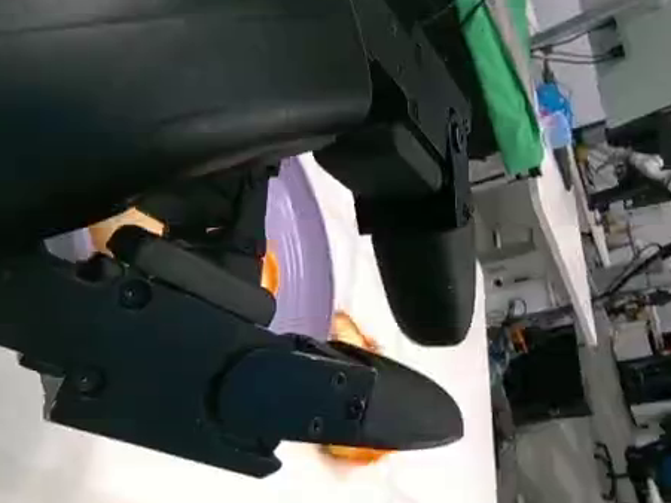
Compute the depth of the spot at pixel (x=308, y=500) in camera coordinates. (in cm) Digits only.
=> 35.8
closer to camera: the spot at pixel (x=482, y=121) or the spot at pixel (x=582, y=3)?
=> spot at pixel (x=482, y=121)
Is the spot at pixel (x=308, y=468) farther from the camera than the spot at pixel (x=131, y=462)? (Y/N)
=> Y.
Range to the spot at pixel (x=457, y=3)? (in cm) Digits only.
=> 82.4
